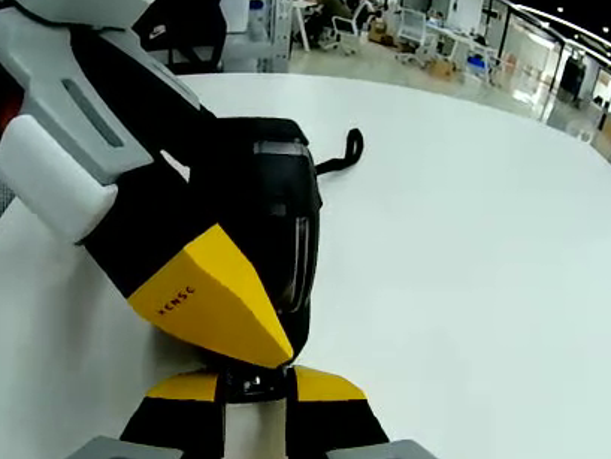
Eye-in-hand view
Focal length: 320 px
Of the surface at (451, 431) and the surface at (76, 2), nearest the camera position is the surface at (76, 2).
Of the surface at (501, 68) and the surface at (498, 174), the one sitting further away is the surface at (501, 68).
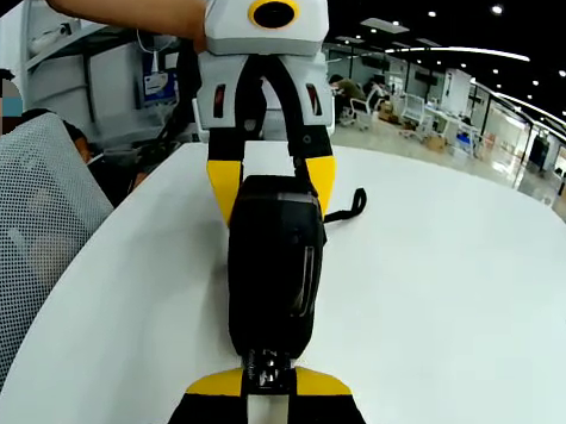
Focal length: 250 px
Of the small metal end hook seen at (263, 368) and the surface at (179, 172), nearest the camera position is the small metal end hook seen at (263, 368).
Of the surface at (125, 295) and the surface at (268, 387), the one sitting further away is the surface at (125, 295).
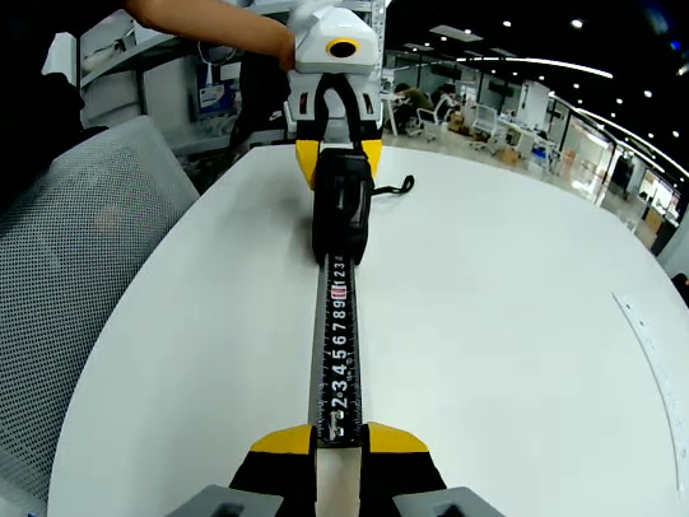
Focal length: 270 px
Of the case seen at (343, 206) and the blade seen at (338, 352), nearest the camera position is the blade.
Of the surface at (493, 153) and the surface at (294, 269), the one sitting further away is the surface at (493, 153).
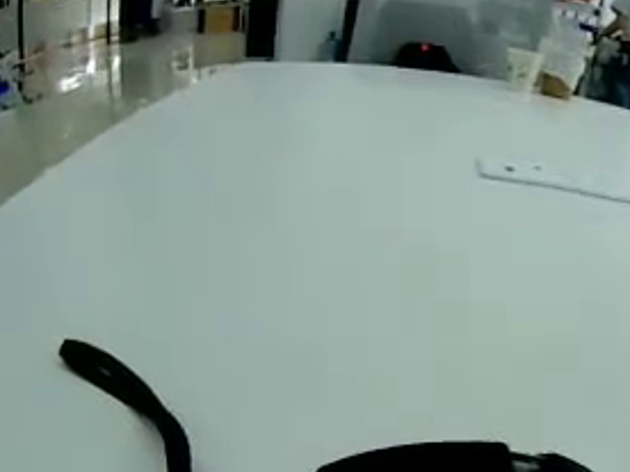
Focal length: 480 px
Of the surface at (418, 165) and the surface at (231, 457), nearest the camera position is the surface at (231, 457).
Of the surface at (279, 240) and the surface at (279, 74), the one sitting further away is the surface at (279, 74).
